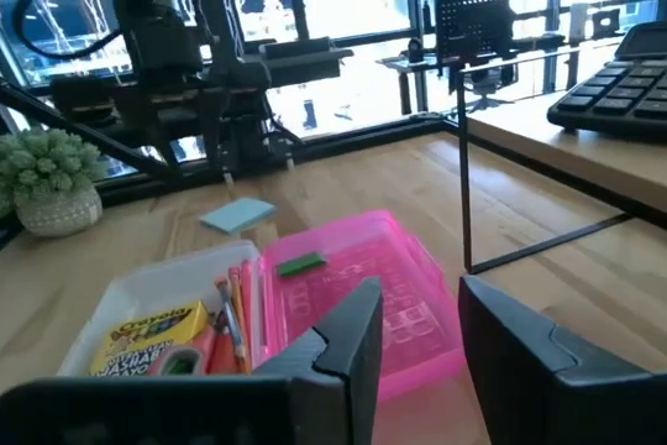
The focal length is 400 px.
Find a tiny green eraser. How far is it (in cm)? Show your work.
Pixel: (299, 265)
Opposite edges: (277, 272), (323, 257)
Size in the image = sqrt((323 - 277)^2 + (272 - 257)^2) = 48 px
Actual size: about 4.7 cm
Depth = focal length * actual size / size in the image = 400 * 4.7 / 48 = 39.2 cm
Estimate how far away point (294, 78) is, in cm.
110.4
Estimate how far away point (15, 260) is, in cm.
51.5
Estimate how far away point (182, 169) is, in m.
0.687
